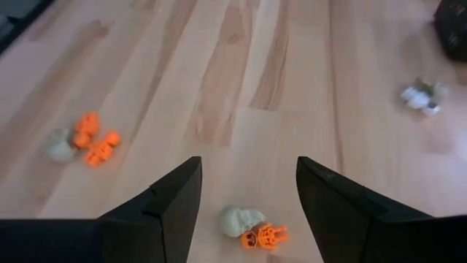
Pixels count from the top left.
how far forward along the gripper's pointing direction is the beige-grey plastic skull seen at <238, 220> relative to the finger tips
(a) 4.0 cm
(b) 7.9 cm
(a) 4.0 cm
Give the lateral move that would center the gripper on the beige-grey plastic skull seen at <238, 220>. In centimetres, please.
0.6 cm to the left
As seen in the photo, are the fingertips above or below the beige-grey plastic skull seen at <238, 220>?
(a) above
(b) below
(a) above
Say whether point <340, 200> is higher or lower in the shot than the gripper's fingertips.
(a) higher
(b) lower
(b) lower
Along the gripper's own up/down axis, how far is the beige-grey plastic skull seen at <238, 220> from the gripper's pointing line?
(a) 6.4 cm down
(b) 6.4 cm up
(a) 6.4 cm down
